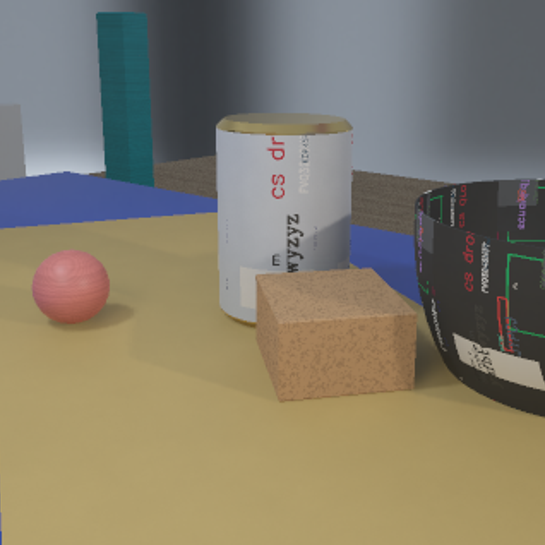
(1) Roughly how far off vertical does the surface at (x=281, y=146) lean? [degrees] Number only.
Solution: 0
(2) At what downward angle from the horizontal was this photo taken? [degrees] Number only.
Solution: 17
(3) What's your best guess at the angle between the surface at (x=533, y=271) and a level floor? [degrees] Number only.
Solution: 89
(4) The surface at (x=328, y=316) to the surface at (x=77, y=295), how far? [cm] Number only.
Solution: 15
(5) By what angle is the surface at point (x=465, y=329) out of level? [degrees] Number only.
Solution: 77
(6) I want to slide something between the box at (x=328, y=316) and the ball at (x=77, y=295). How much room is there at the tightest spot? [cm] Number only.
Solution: 9
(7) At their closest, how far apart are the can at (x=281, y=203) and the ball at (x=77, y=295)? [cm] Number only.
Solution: 6
